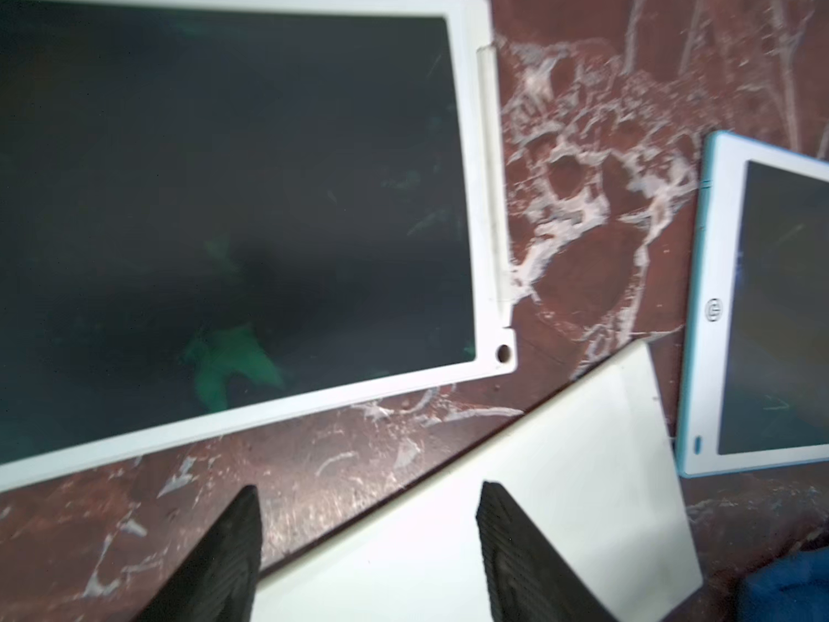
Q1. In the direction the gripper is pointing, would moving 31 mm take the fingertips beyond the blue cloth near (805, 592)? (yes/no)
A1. No.

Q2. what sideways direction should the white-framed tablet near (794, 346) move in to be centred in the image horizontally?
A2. Left.

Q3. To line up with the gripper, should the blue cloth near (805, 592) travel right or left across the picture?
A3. Left.

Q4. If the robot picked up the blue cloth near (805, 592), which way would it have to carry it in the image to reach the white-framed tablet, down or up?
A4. Up.

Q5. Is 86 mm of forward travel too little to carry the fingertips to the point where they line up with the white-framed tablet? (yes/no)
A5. Yes.

